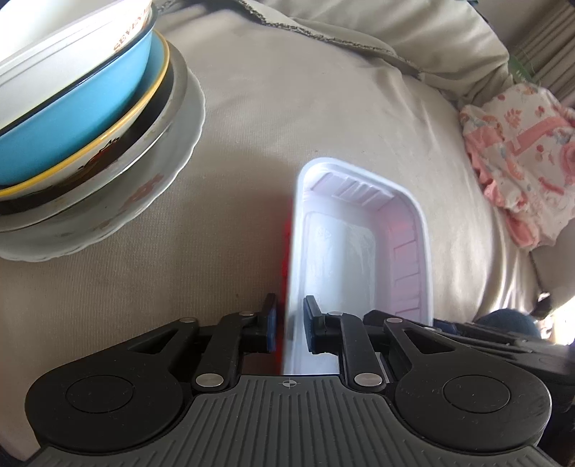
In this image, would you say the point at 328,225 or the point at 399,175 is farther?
the point at 399,175

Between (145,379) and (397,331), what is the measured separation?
0.267ft

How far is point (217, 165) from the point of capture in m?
0.182

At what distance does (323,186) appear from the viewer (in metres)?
0.184

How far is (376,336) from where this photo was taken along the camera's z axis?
91 mm

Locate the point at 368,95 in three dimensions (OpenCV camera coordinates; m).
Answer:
(0.110, -0.193, 0.317)

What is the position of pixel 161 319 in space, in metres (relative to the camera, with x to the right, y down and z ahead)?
(-0.068, 0.045, 0.130)

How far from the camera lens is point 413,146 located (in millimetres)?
310

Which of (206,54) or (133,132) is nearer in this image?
(133,132)

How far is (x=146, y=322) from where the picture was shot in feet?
0.413

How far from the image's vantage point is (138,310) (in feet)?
0.414

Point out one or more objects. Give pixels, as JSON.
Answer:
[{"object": "pink patterned cloth", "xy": [518, 143]}]

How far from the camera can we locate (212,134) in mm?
190

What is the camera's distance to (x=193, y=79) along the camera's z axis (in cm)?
15.5

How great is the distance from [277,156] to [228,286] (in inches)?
4.33

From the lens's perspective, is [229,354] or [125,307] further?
[125,307]

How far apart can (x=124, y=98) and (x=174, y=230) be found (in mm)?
85

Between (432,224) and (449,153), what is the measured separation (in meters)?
0.190
